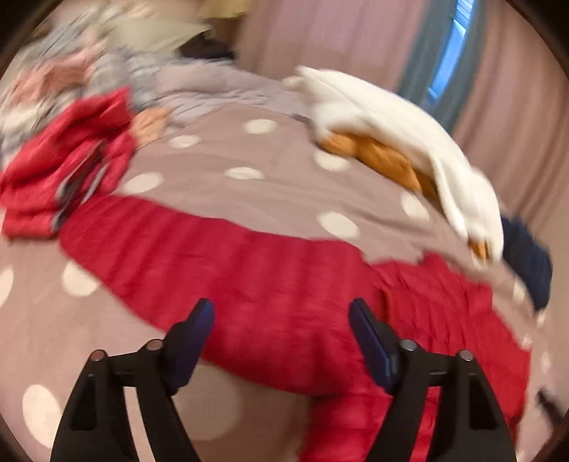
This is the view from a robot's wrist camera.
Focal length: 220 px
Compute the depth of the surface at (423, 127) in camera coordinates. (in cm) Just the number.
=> 36.6
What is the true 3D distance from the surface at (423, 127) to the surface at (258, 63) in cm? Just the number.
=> 109.9
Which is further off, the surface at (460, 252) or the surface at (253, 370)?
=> surface at (460, 252)
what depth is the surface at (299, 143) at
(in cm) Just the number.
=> 44.8
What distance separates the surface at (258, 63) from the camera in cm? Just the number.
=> 96.1
